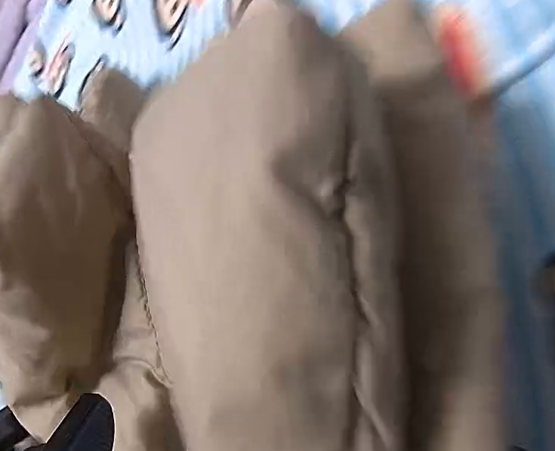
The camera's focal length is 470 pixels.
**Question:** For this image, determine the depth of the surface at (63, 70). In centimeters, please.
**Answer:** Around 42.7 centimeters.

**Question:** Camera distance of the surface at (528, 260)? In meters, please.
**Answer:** Depth: 0.130 meters.

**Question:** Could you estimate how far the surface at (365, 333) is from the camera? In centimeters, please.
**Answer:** I'd say 8.7 centimeters.

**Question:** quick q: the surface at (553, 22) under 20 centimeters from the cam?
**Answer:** yes

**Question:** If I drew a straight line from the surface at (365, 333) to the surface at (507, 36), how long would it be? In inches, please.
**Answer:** Looks like 4.6 inches.

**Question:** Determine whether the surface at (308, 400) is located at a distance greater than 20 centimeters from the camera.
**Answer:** no

